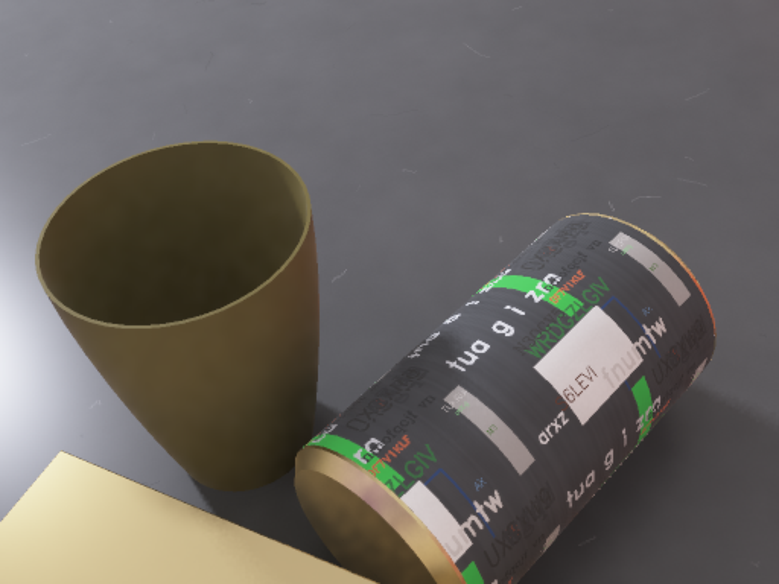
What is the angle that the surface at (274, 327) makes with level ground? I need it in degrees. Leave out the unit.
85

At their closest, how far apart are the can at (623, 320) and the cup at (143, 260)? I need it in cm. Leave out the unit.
1.6

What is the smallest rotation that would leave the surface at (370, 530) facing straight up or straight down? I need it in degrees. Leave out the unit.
90

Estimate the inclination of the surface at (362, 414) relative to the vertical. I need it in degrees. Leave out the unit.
59

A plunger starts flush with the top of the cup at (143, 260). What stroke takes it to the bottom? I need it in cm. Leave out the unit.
9.0

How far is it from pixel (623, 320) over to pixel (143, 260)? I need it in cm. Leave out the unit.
14.9

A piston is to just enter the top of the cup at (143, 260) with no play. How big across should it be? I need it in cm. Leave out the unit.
7.3

